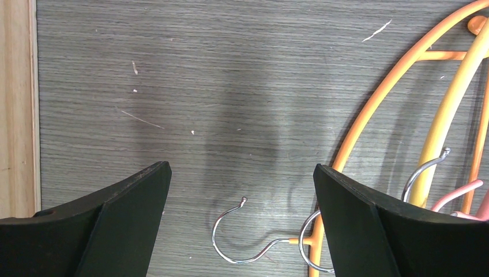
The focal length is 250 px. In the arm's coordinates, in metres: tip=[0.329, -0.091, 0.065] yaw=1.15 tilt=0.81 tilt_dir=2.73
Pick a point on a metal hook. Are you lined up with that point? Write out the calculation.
Metal hook: at (437, 160)
Where the gripper would land, going straight down: (241, 158)
Gap right in the image: about 0.134 m
Gap up in the image: about 0.004 m
Image right, in the arm's axes = (cos(yaw), sin(yaw)) = (cos(1.15), sin(1.15)) = (0.408, 0.913)
Image up, in the arm's axes = (-sin(yaw), cos(yaw)) = (-0.913, 0.408)
Move = gap right * image right + gap up * image up = 0.134 * (0.408, 0.913) + 0.004 * (-0.913, 0.408) = (0.051, 0.124) m
Goal = tip + move = (0.329, -0.091) + (0.051, 0.124) = (0.380, 0.033) m
Length of the move = sqrt(0.051^2 + 0.124^2) = 0.134 m
Lined up (within 0.02 m)? 0.134 >= 0.02, so no
